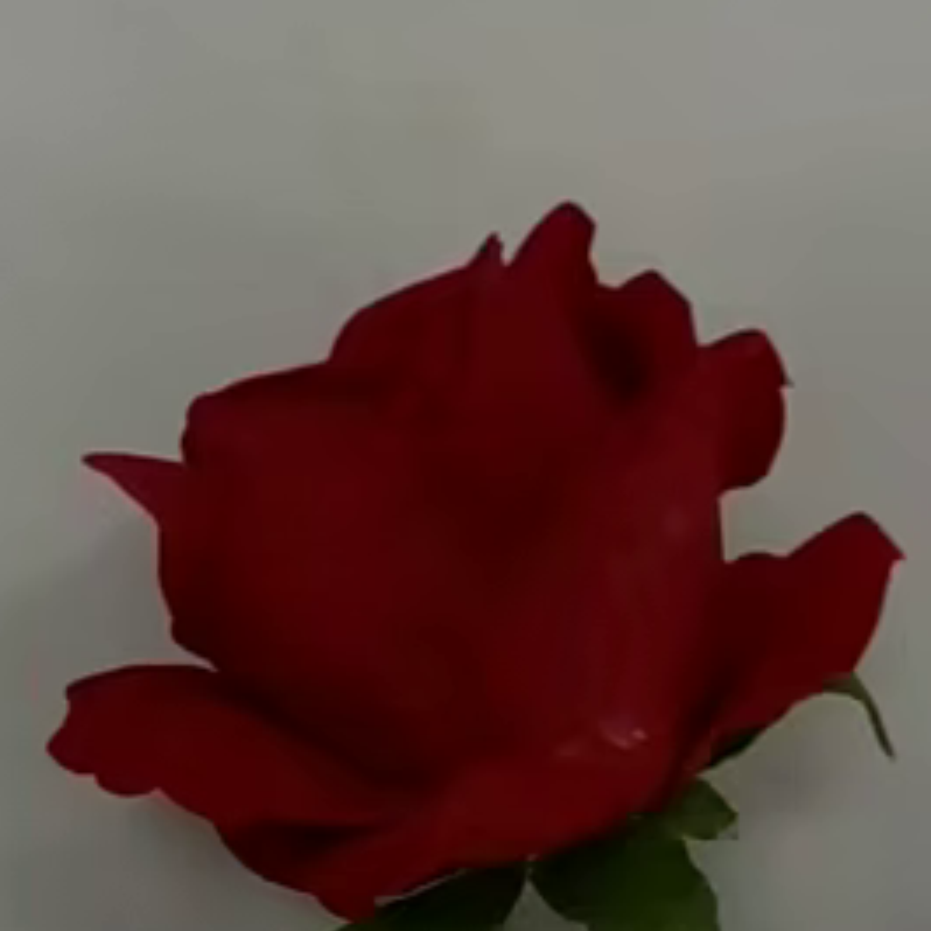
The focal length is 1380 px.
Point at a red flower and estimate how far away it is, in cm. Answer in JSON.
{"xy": [491, 558], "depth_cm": 13.2}
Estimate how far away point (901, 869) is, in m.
0.20
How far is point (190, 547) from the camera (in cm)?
13.9
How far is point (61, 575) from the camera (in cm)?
17.9
